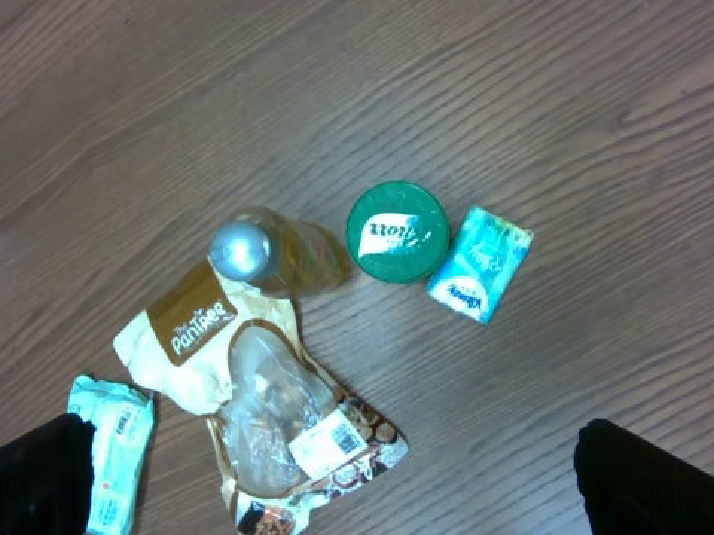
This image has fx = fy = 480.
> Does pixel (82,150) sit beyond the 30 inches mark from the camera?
No
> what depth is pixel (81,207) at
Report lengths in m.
That's 0.435 metres.
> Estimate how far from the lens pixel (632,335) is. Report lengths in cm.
It's 36.1 centimetres away.
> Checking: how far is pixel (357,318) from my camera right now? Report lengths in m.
Depth: 0.393 metres.
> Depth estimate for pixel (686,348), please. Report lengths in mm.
Somewhere near 355 millimetres.
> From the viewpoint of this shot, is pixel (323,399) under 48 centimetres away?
Yes
